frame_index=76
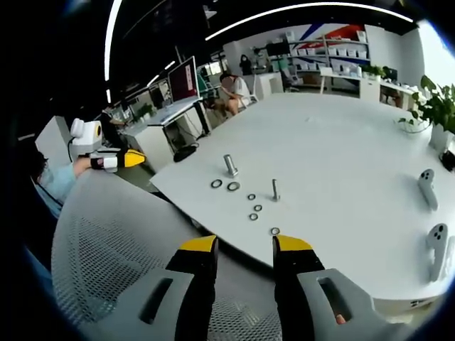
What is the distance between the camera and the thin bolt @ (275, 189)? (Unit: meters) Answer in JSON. {"value_m": 0.304}
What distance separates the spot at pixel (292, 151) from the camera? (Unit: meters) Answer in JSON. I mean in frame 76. {"value_m": 0.453}
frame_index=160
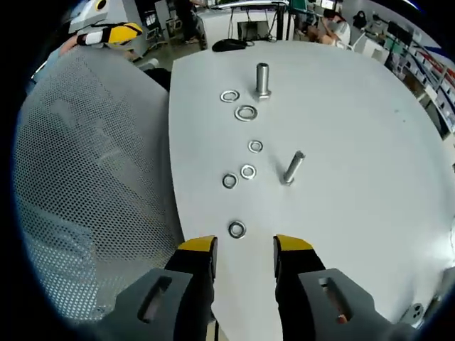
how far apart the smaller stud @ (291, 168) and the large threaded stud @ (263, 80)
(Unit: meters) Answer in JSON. {"value_m": 0.153}
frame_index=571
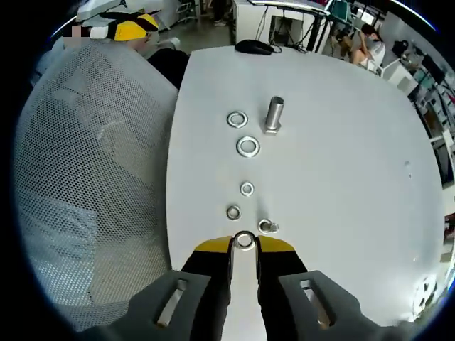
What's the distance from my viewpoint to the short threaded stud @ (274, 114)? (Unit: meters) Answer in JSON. {"value_m": 0.197}
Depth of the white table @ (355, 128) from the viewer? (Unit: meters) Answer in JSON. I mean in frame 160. {"value_m": 0.204}
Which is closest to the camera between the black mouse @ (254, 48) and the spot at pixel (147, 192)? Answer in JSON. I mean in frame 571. {"value": "spot at pixel (147, 192)"}
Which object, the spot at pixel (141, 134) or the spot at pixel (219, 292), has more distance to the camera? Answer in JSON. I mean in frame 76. {"value": "spot at pixel (141, 134)"}
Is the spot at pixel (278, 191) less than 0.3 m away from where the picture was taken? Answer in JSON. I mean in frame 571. {"value": true}
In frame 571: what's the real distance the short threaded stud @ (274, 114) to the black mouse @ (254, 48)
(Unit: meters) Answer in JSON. {"value_m": 0.284}
